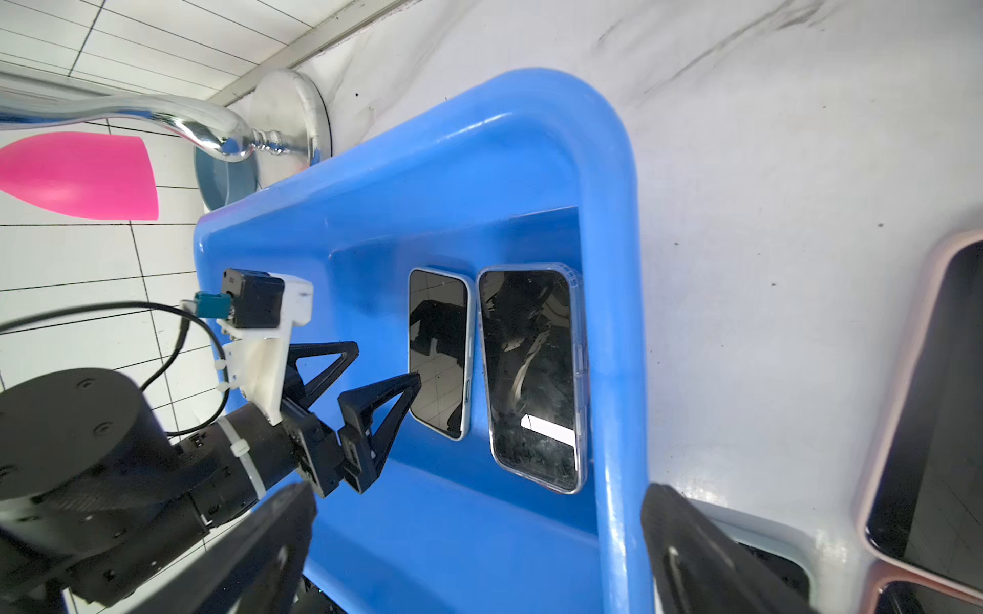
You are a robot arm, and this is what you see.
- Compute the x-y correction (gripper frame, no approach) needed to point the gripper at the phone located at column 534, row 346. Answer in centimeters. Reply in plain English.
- To center the phone located at column 534, row 346 on the tool axis, the gripper moves 3.6 cm to the right and 4.2 cm down.
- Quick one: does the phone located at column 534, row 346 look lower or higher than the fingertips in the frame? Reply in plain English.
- In the frame, the phone located at column 534, row 346 appears higher than the fingertips.
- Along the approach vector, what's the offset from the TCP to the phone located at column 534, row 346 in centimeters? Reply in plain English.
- For the fingertips to be even with the phone located at column 534, row 346, the arm must advance 14.2 cm.
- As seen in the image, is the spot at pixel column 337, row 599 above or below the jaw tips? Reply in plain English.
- In the image, the spot at pixel column 337, row 599 is below the jaw tips.
